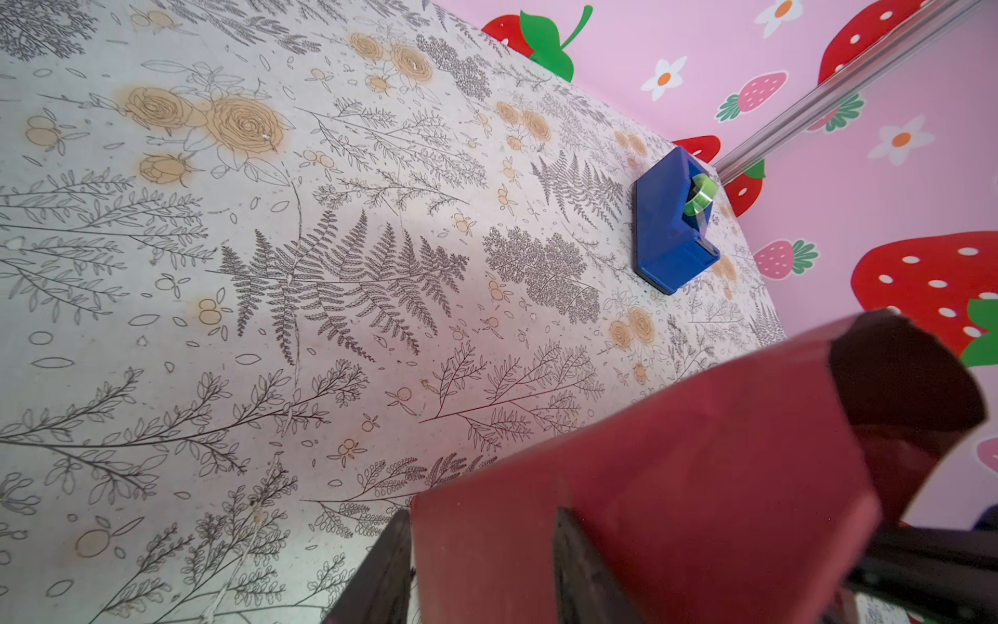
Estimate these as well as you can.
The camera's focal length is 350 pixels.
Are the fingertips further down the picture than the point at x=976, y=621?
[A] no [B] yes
A
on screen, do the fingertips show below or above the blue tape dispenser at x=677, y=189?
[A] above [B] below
B
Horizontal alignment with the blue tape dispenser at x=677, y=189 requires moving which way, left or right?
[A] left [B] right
B
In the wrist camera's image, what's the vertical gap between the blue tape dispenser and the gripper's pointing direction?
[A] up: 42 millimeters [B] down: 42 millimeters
A
